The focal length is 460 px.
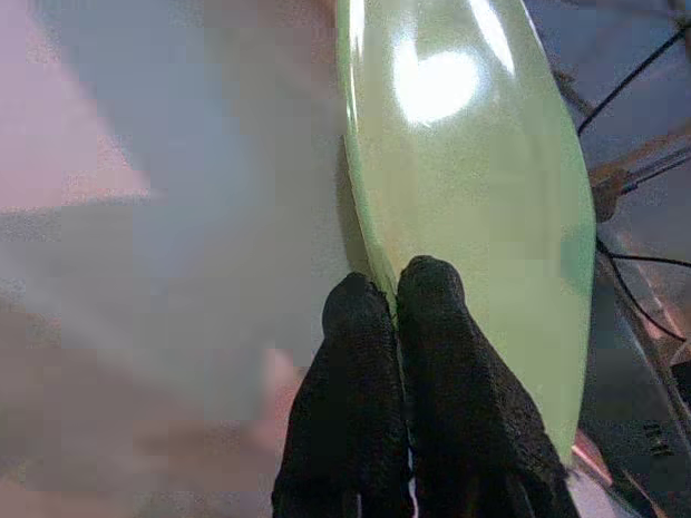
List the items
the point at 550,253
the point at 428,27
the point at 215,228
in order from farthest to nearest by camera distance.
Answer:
1. the point at 550,253
2. the point at 428,27
3. the point at 215,228

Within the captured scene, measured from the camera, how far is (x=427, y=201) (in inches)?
5.70

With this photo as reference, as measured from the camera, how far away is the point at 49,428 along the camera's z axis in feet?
0.313

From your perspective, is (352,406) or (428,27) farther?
(428,27)

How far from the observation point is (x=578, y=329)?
0.663ft

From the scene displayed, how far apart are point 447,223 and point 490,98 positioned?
0.067 metres

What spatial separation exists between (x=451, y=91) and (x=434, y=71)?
0.45 inches

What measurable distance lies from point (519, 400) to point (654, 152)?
62.2 centimetres

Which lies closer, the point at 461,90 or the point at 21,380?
the point at 21,380

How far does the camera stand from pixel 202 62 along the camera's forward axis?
0.150 metres

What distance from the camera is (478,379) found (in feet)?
0.211

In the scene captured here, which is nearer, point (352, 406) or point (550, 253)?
point (352, 406)

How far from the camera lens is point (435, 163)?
15.1 centimetres

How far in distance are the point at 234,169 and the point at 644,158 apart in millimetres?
591

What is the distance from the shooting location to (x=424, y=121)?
0.150 m

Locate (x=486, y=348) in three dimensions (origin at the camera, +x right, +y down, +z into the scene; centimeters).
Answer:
(2.2, 1.4, 7.2)

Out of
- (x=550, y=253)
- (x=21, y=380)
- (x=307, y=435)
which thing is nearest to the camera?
(x=307, y=435)

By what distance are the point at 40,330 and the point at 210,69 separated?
9.9 centimetres

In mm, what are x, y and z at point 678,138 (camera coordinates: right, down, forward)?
(399, -145, 536)

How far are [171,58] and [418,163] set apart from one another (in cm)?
8.3

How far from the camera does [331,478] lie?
0.186 feet

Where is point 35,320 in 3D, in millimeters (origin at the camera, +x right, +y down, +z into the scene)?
(-63, 12, 92)

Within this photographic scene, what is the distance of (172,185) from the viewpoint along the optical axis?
0.122m
